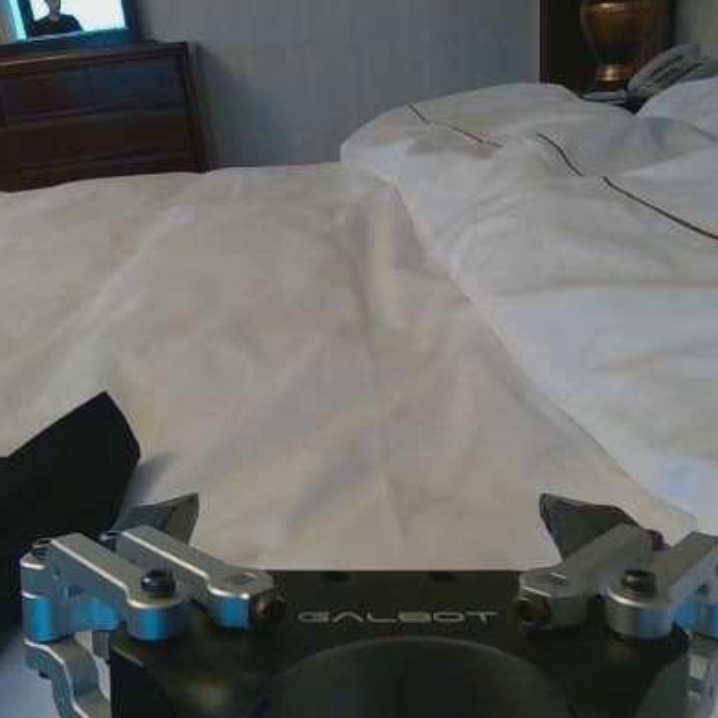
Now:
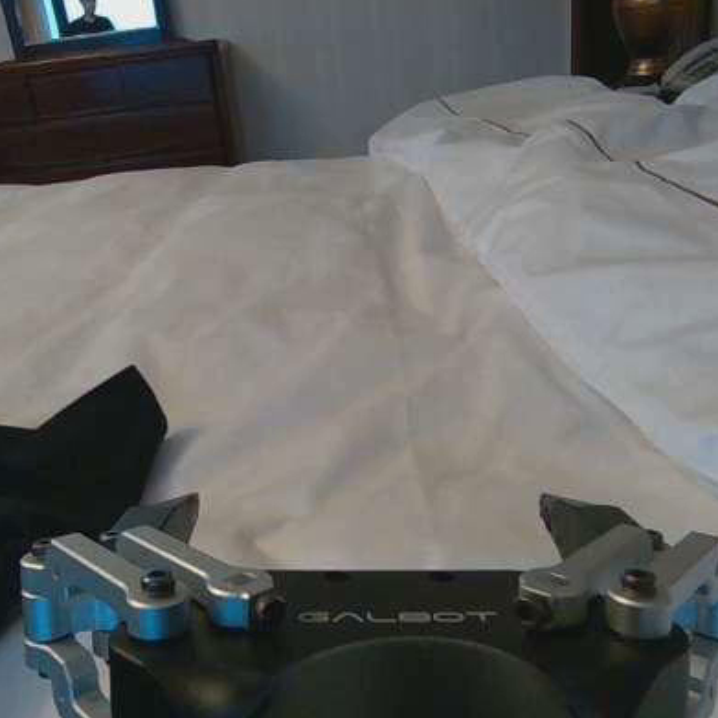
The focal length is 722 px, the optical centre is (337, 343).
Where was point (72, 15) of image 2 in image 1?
[38, 14]
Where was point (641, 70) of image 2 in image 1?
[608, 76]
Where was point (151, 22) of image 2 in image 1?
[119, 23]
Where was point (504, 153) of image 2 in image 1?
[475, 165]
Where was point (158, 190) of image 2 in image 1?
[128, 198]
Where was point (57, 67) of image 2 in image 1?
[24, 68]
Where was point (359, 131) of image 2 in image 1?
[329, 132]
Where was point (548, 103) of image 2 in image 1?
[517, 112]
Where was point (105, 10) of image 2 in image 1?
[71, 9]
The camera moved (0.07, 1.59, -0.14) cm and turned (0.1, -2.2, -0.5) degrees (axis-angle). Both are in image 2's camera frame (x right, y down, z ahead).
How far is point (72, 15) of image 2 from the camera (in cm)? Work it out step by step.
Match in image 1: (38, 14)
Lens distortion: small
With the camera's turn undone = (38, 14) rotated by (-0.1, 2.2, 0.5) degrees = (73, 18)
Shift in y = 18 - 15 = 3 px, too small to triangulate
Depth ≈ 309.5 cm
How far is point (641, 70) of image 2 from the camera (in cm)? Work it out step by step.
Match in image 1: (608, 76)
Lens distortion: small
With the camera's turn undone = (608, 76) rotated by (-0.1, 2.2, 0.5) degrees = (642, 76)
Shift in y = 76 - 70 = 6 px, too small to triangulate
Depth ≈ 210.3 cm
